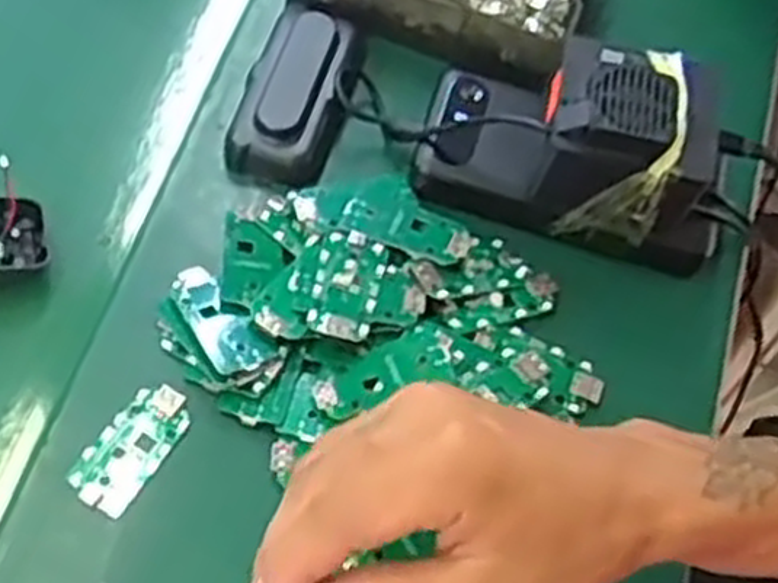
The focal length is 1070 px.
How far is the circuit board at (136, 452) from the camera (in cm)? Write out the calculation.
Edge pixels: (175, 390), (85, 505)
Actual span ≈ 6.7 cm
Span in pixels = √((175 - 85)² + (505 - 390)²) = 146 px
Distance from the camera = focal length · actual span / span in pixels = 1070 · 6.7 / 146 = 49.1 cm
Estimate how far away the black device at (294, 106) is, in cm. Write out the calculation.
Edge pixels: (324, 11), (258, 183)
Actual span ≈ 9.8 cm
Span in pixels = √((324 - 258)² + (183 - 11)²) = 184 px
Distance from the camera = focal length · actual span / span in pixels = 1070 · 9.8 / 184 = 57.0 cm
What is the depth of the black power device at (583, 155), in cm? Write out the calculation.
Edge pixels: (412, 157), (721, 157)
Actual span ≈ 15.1 cm
Span in pixels = 721 - 412 = 309 px
Distance from the camera = focal length · actual span / span in pixels = 1070 · 15.1 / 309 = 52.3 cm
